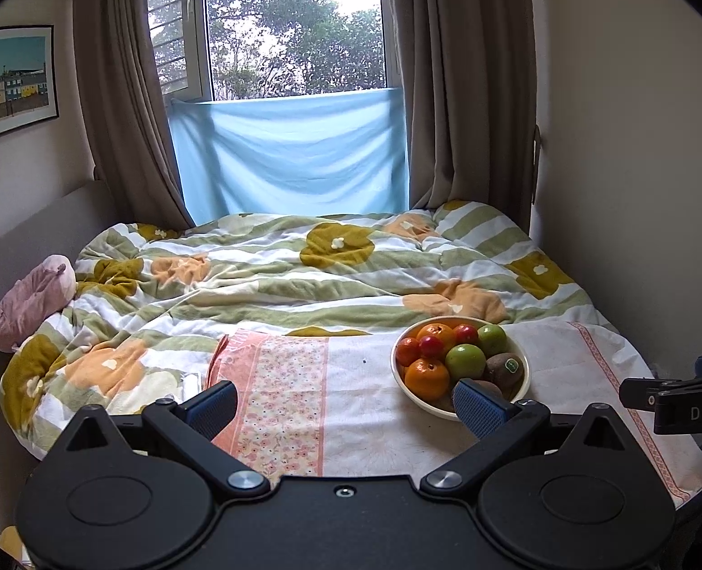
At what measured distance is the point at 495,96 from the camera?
1215 millimetres

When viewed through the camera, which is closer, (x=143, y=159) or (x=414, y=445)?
(x=414, y=445)

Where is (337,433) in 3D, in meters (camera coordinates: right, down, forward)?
(-0.016, 0.181, 0.384)

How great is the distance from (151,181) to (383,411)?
1.529 metres

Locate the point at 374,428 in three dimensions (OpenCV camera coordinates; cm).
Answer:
(3.0, 17.7, 39.1)

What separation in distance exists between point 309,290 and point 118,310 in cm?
63.4

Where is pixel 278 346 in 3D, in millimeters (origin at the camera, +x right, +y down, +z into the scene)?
(-117, 99, 529)

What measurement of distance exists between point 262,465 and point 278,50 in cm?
166.0

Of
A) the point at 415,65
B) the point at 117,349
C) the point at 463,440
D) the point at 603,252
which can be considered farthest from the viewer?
the point at 415,65

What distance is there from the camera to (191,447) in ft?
0.224

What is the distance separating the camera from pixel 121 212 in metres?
1.422

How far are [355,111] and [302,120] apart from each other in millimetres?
253

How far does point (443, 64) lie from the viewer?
109.3cm

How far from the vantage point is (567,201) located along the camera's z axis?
1.166 m

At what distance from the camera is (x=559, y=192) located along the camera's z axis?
1.214 metres

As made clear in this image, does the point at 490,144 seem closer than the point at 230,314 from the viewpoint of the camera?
No

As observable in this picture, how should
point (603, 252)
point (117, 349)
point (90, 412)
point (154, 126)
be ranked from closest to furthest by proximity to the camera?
point (90, 412)
point (117, 349)
point (603, 252)
point (154, 126)

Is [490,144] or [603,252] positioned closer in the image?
[603,252]

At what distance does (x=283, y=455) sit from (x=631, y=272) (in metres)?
1.138

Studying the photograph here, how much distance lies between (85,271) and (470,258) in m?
1.394

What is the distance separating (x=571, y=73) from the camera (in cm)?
92.8

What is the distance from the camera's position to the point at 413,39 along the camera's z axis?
1.101 meters

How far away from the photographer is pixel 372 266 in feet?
3.394
